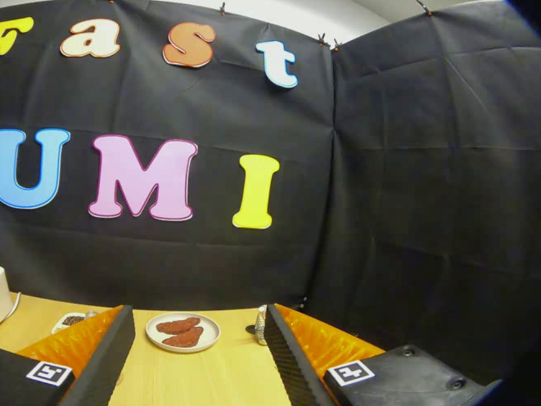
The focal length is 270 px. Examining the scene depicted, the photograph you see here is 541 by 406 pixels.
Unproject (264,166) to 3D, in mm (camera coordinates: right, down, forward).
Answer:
(-18, -150, 961)

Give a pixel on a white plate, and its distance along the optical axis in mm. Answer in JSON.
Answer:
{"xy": [182, 332], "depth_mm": 570}

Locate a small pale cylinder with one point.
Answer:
(261,325)

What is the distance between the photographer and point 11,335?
0.333 meters

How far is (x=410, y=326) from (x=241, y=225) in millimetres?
708

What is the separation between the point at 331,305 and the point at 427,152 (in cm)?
71.0

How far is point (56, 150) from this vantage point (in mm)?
635

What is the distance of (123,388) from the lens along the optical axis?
0.322 m

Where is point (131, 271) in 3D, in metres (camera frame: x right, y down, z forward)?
(-0.438, 0.261, 0.757)

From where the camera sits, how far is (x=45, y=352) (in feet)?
0.205

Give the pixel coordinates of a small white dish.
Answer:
[72, 320]

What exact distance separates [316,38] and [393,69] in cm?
49.2

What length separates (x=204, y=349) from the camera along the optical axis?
525mm

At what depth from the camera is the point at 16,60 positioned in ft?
1.674

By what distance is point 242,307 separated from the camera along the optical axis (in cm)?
93.6

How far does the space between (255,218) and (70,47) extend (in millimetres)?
1032

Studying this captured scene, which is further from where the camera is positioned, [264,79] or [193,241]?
[264,79]

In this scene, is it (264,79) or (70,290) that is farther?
(264,79)

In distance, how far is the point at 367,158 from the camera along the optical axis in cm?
96.0
